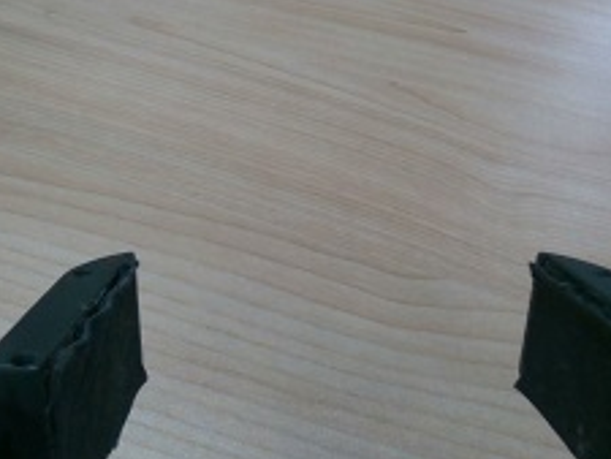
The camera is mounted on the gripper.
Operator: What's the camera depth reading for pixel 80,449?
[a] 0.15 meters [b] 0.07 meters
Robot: b
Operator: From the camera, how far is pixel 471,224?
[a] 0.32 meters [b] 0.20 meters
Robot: b
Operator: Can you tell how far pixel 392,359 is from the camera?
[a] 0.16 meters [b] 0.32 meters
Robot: a
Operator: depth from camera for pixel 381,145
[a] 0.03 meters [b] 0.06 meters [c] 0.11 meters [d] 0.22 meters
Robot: d
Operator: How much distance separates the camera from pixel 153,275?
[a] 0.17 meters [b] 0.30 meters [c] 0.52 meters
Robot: a
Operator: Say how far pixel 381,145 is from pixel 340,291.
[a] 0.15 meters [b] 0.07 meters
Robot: b
